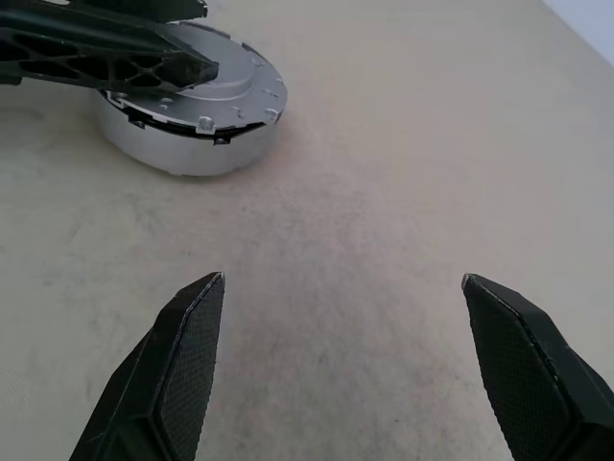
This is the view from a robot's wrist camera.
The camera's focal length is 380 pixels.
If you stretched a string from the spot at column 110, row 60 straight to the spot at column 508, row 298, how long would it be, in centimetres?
13.8 centimetres
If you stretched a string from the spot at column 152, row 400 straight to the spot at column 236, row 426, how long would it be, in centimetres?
7.2 centimetres
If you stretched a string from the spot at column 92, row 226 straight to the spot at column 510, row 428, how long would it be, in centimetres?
15.1 centimetres
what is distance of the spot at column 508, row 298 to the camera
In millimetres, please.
86 millimetres
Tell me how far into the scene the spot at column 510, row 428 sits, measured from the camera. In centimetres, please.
7.8 centimetres
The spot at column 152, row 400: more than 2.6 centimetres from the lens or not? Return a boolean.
True
